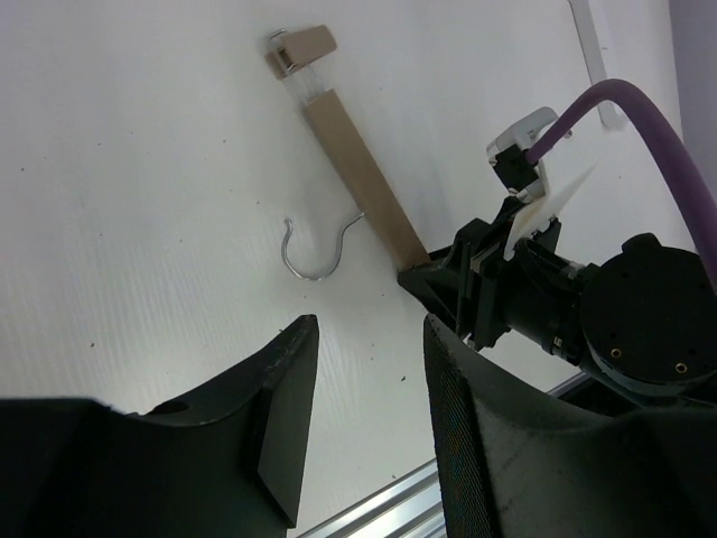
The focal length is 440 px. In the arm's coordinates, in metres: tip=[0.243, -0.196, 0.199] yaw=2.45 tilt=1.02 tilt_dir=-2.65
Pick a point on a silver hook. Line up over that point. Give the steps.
Silver hook: pixel (287, 221)
Going straight down, the gripper lands at: (234, 307)
Error right in the image ≈ 0.039 m
Error up in the image ≈ 0.063 m
Image right, in the arm's axes = (cos(yaw), sin(yaw)) = (cos(2.45), sin(2.45)) = (-0.770, 0.638)
Image up, in the arm's axes = (-sin(yaw), cos(yaw)) = (-0.638, -0.770)
Move = error right * image right + error up * image up = 0.039 * (-0.770, 0.638) + 0.063 * (-0.638, -0.770) = (-0.070, -0.024) m
Goal = tip + move = (0.243, -0.196) + (-0.070, -0.024) = (0.173, -0.220) m
Distance to move = sqrt((-0.070)^2 + (-0.024)^2) = 0.074 m
Lined up already (within 0.02 m)? 0.074 >= 0.02, so no
